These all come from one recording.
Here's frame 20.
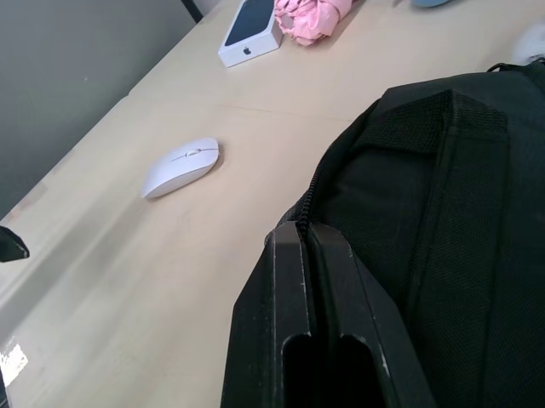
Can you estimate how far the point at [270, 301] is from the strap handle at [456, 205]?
~67 millimeters

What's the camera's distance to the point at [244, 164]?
Somewhere near 346 millimeters.

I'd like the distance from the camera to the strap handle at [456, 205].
Around 97 millimeters.

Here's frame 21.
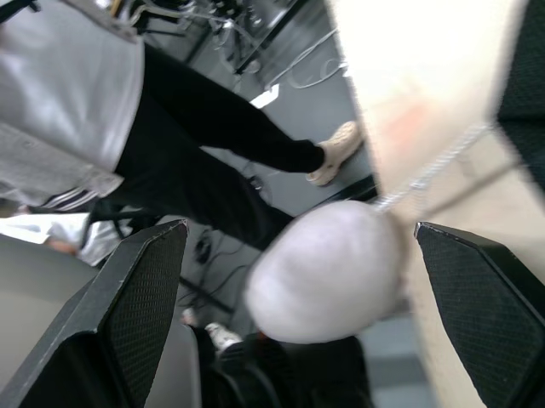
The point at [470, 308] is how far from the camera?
It's roughly 78 millimeters from the lens.

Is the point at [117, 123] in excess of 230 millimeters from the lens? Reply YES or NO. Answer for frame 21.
YES

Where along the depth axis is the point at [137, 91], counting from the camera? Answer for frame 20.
660 millimeters from the camera.

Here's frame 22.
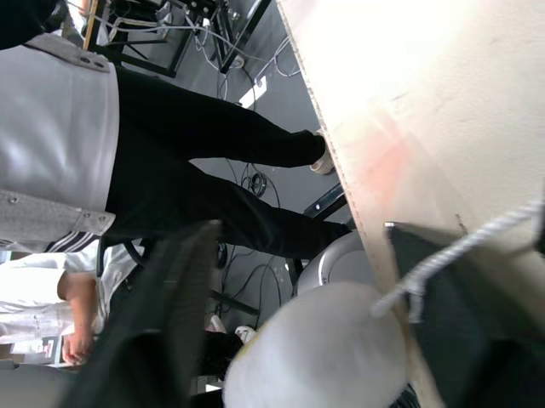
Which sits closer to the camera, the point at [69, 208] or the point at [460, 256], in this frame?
That would be the point at [460, 256].

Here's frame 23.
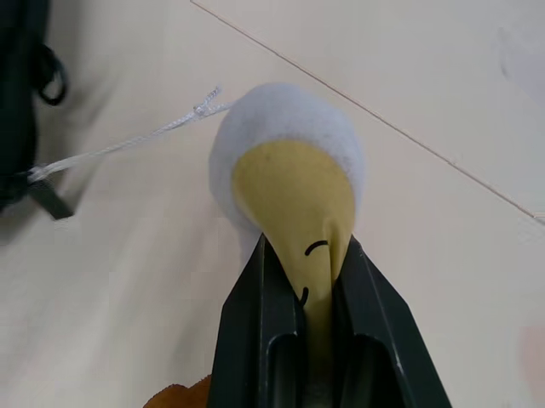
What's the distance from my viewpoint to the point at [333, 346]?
63 millimeters or so.

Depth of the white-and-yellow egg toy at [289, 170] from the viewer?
Somewhere near 73 millimeters.

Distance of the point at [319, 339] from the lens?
It's about 63 millimeters away.

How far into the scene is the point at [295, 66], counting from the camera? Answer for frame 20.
414 millimeters, roughly.

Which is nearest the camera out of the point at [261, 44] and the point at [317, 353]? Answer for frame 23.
It looks like the point at [317, 353] is nearer.

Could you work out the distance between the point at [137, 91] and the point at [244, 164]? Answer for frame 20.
They're about 435 millimeters apart.

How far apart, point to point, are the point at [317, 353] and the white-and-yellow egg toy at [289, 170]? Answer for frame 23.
Just about 37 millimeters.

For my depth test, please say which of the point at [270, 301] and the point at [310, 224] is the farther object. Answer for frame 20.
The more distant is the point at [310, 224].

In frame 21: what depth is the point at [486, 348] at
Around 72 millimeters.

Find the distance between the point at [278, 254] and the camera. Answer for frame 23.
68 millimeters.

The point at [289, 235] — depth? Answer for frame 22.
About 767 millimeters from the camera.

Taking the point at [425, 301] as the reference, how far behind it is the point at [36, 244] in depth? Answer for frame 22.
456 millimeters behind.

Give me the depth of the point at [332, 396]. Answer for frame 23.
The camera is 66 millimeters from the point at [332, 396].

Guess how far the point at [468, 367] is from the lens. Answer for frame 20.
Looks like 74 millimeters.

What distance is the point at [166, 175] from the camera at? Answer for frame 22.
564 millimeters, roughly.

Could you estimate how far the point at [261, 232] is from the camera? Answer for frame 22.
720 millimeters or so.

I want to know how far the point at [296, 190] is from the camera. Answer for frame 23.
That's 70 millimeters.

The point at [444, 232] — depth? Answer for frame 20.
It's about 93 millimeters away.

